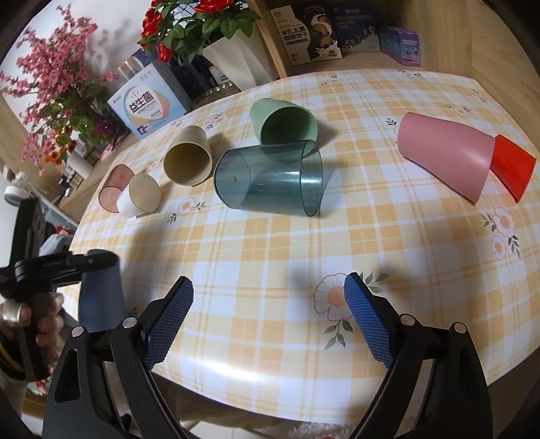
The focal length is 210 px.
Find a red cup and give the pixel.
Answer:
[513, 169]

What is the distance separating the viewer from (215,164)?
0.312 m

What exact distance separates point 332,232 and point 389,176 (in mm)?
93

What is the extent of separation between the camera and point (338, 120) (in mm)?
270

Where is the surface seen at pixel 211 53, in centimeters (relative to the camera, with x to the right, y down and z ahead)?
(-13.3, -41.7, 36.9)

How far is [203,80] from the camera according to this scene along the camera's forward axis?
630mm

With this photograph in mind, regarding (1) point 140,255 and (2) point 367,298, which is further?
(1) point 140,255

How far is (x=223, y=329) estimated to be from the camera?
0.172 meters

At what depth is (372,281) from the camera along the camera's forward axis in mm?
150

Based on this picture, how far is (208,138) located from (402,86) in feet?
1.327

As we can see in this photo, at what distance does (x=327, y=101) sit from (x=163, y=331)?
0.385 m

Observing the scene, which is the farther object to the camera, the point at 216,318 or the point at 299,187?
the point at 216,318

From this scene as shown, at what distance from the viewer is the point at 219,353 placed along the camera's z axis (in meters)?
0.161

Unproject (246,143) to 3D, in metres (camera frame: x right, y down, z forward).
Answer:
(-0.031, -0.128, 0.311)

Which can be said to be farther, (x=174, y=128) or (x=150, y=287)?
(x=174, y=128)

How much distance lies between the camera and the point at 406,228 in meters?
0.160

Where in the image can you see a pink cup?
[446, 155]

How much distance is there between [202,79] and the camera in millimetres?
623
